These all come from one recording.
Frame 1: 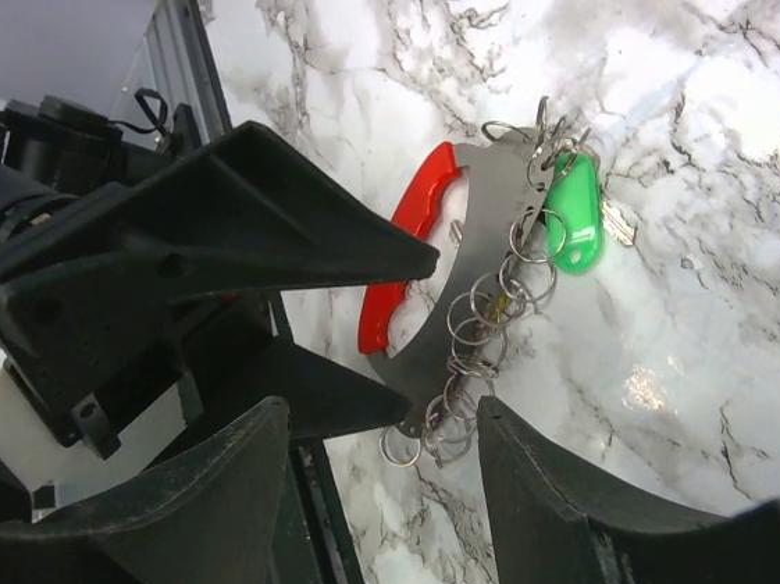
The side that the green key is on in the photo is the right.
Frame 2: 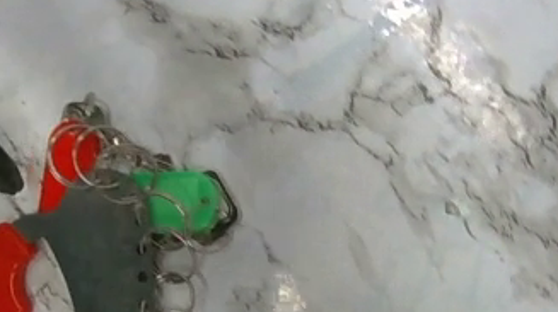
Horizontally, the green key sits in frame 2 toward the left.
